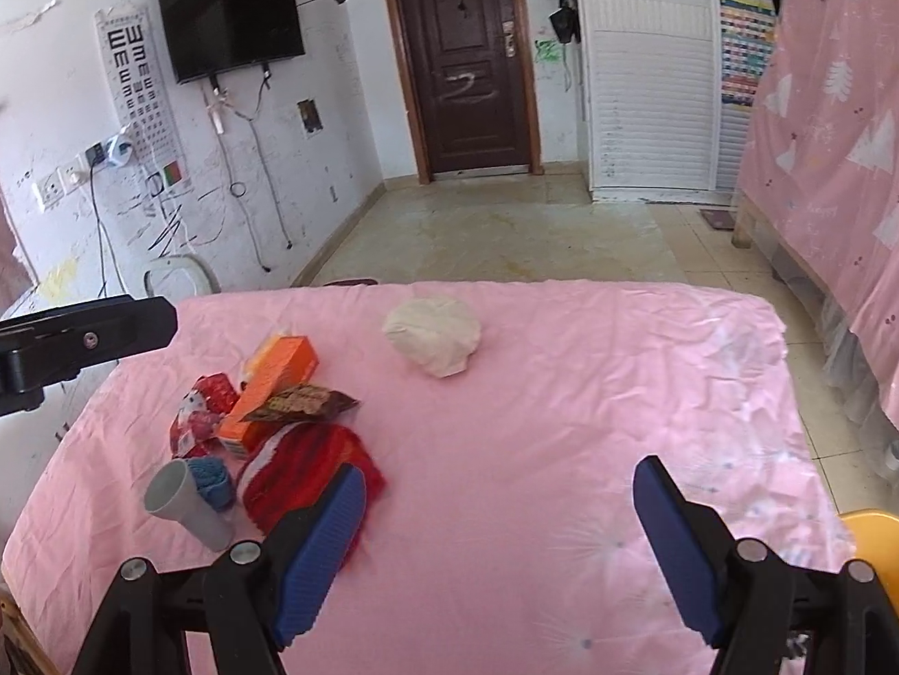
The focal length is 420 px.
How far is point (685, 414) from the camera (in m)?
0.203
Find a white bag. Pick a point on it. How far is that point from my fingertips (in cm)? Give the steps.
Where the fingertips would meet: at (498, 474), depth ≈ 12.9 cm
White bag: at (437, 332), depth ≈ 23.6 cm
Ahead = object depth - fingertip depth = 23.6 - 12.9 = 10.7 cm
Right of the fingertips ≈ -3.3 cm
Down from the fingertips ≈ -5.1 cm
Total distance = √(ahead² + right² + down²) = √(10.7² + (-3.3)² + (-5.1)²) = 12.3 cm
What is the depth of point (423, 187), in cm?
280.1
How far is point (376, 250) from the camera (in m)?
2.134
